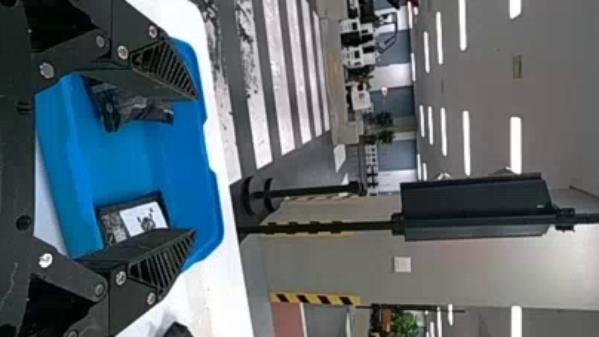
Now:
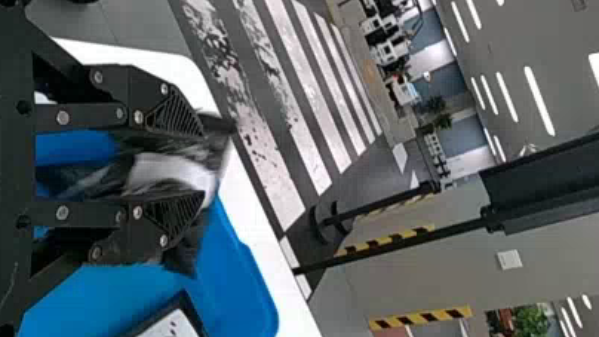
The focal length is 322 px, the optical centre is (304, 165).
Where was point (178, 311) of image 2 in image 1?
[155, 202]
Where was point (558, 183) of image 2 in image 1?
[454, 208]
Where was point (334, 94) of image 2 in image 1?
[297, 79]
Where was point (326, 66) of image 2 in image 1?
[298, 50]
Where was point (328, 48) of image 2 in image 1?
[304, 33]
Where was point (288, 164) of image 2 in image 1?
[237, 130]
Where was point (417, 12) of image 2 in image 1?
[393, 29]
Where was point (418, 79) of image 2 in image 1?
[376, 91]
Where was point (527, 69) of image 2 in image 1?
[465, 113]
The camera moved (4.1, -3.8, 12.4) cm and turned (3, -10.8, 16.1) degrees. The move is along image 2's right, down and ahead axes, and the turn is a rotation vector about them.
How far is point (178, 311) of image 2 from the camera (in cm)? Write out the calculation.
Match in image 1: (155, 202)
Lens distortion: small
Corrected for the turn = (155, 202) rotated by (-3, 10.8, -16.1) degrees = (239, 246)
Shift in y = 246 - 311 = -65 px
Pixels from centre = 246 - 165 = 81 px
Depth = (focal length * move down - pixels from centre * move ahead) / shift = (322 * (-3.8) - 81 * 12.4) / (-65) = (-1223.6 - 1004.4) / (-65) = -2228 / (-65) = 34.3 cm
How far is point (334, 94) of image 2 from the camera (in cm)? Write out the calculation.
Match in image 1: (297, 79)
Lens distortion: small
Corrected for the turn = (297, 79) rotated by (-3, 10.8, -16.1) degrees = (336, 93)
Shift in x = 336 - 334 = 2 px, too small to triangulate
Depth by eye ≈ 423.8 cm
